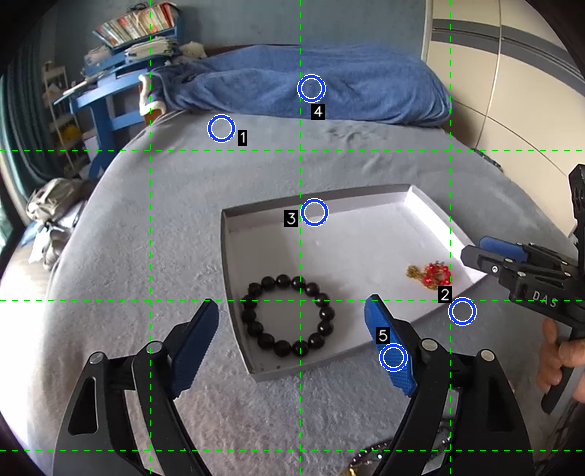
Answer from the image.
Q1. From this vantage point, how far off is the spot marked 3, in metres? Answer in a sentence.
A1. Relative to the camera, the spot marked 3 sits at a depth of 0.297 metres.

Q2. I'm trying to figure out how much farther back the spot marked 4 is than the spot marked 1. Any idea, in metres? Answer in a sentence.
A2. The difference in camera distance, the spot marked 4 minus the spot marked 1, is 0.130 metres.

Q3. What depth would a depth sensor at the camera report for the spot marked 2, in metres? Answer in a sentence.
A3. Looking through the camera, the spot marked 2 is about 0.198 metres away.

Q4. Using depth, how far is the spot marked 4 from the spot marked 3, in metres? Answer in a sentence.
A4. A straight line from the spot marked 4 to the spot marked 3 would be 0.710 metres long.

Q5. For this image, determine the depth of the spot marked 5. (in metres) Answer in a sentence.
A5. By my estimate, the spot marked 5 is 0.075 metres from the camera.

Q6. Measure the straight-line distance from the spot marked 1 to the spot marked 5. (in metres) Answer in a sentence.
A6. The 3D distance between the spot marked 1 and the spot marked 5 comes to 0.705 metres.

